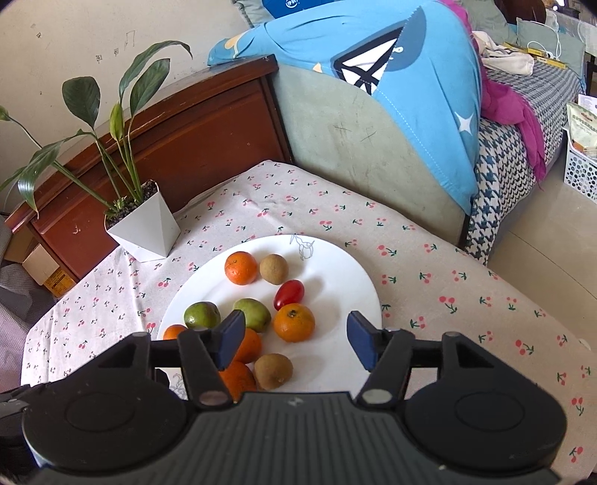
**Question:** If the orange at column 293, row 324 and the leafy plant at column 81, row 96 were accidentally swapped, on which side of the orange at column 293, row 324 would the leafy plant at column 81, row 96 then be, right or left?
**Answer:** right

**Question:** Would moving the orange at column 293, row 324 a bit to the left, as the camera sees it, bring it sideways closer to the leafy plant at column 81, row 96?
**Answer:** yes

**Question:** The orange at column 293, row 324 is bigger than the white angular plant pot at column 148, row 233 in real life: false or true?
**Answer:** false

